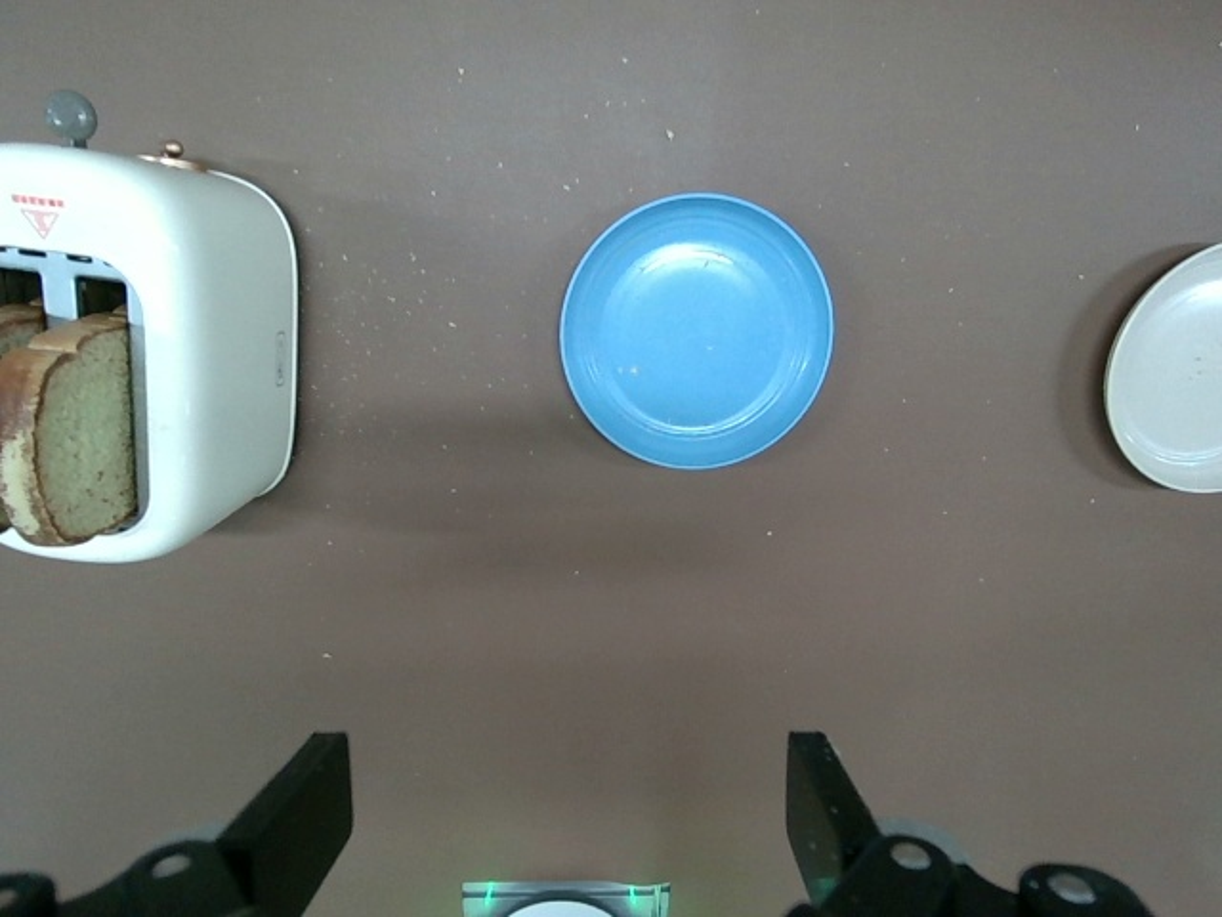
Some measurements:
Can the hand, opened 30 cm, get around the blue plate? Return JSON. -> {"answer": true}
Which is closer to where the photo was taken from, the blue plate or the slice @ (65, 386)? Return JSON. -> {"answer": "slice"}
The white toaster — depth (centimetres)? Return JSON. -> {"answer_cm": 38.1}
